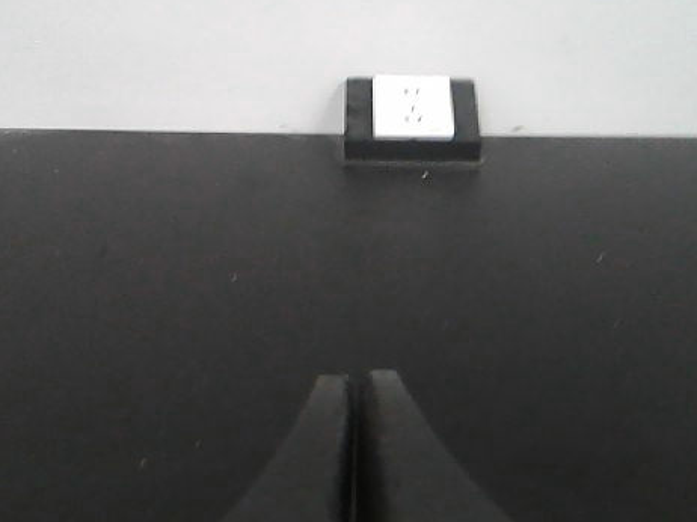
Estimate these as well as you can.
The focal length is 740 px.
When the spot at (71, 328) and the spot at (70, 128) are compared by camera distance, the farther is the spot at (70, 128).
Between the spot at (216, 261) and the spot at (478, 394), the more distant from the lens is the spot at (216, 261).
The distance between the camera and the spot at (133, 32) comes out to 82 cm.
In this image, the depth of the spot at (623, 144) is roughly 85 cm.
From the spot at (70, 128) to the spot at (478, 394) it is 63 cm.
In camera coordinates, the spot at (374, 427) has a depth of 10 cm.
